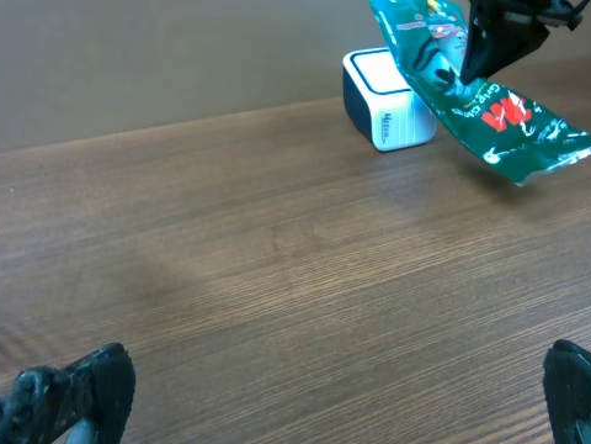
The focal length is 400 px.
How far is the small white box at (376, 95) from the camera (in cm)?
50.1
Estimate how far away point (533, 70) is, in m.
0.708
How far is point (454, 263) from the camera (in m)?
0.334
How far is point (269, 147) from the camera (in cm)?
49.9
